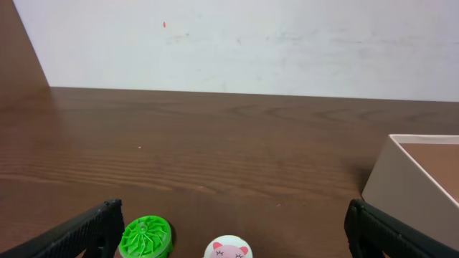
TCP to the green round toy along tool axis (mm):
85
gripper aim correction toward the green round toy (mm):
left 84, down 130
